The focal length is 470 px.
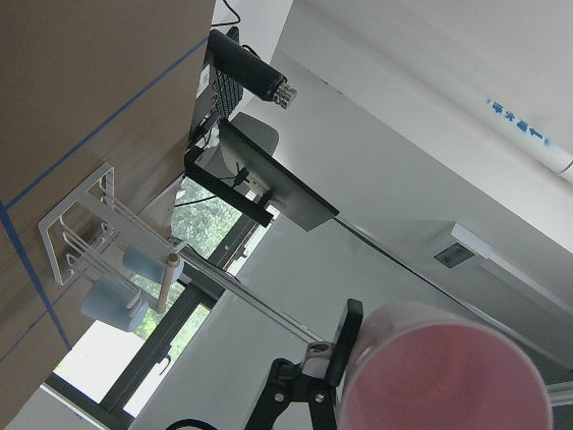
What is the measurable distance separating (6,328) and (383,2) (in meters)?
2.454

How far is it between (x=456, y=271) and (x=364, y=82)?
4.253ft

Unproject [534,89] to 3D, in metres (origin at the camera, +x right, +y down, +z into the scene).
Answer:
(1.342, -0.680, 2.546)

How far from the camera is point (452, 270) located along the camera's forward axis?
2.900m

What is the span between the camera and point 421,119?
2395mm

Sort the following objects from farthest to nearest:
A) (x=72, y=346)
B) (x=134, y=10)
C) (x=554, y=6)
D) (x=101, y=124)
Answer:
(x=554, y=6), (x=72, y=346), (x=101, y=124), (x=134, y=10)

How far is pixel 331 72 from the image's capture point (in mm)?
2353

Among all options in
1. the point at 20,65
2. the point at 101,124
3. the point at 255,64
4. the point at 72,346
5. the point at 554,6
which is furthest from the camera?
the point at 554,6

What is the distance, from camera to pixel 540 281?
8.468 ft

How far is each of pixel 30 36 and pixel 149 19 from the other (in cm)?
18.2

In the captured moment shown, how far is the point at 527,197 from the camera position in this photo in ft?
7.812

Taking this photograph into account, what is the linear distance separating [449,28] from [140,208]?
2191mm

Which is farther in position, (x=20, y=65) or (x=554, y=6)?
(x=554, y=6)

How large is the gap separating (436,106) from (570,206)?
0.859 m

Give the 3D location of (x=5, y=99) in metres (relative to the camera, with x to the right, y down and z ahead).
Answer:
(-0.250, -0.103, 0.418)

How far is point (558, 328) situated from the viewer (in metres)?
2.804

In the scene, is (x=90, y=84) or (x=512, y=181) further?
(x=512, y=181)

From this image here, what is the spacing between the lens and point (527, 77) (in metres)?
2.523

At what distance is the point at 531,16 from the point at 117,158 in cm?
231.6

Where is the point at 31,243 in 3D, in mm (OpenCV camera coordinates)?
(-344, 38, 637)

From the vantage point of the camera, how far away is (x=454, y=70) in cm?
256.0

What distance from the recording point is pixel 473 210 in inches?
96.10

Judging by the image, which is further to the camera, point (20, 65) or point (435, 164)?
point (435, 164)
